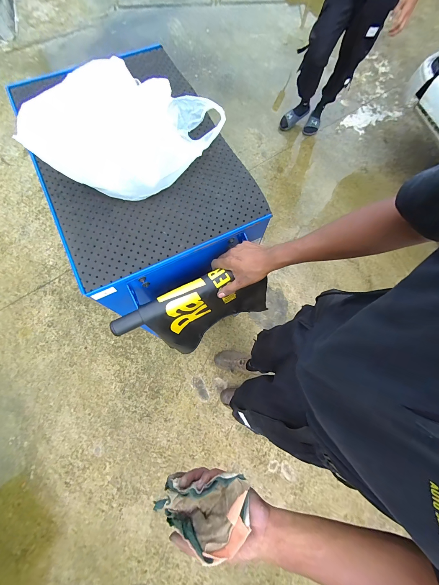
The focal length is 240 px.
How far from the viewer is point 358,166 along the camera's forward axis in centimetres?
190.7

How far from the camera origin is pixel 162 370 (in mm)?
1395

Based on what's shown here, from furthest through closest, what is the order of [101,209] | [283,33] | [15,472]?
[283,33], [15,472], [101,209]

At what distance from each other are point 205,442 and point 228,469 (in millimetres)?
171

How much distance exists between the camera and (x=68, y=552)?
1154 mm

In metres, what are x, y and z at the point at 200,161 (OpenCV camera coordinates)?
(-0.048, -0.331, 0.608)

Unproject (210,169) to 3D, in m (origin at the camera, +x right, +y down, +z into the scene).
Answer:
(-0.024, -0.308, 0.603)

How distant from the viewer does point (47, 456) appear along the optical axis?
4.113 ft

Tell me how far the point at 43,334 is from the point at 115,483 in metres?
0.91

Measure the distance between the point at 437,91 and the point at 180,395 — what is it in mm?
2125

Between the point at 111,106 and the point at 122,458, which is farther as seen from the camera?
the point at 122,458

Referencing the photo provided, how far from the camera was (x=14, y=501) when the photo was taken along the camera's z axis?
1197 millimetres

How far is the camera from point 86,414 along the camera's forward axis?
132.0 cm

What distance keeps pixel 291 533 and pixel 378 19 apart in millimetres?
2363

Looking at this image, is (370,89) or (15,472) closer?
(15,472)

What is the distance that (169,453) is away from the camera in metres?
1.29

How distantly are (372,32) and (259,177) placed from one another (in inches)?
41.49

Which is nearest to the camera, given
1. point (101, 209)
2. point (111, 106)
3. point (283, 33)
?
point (111, 106)

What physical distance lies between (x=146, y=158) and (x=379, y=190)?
1.93 m

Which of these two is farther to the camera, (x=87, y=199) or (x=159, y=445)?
(x=159, y=445)

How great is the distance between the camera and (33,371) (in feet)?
4.49

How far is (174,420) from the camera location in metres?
1.33

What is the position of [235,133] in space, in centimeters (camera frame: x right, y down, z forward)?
(12.5, -126.6, 191.9)
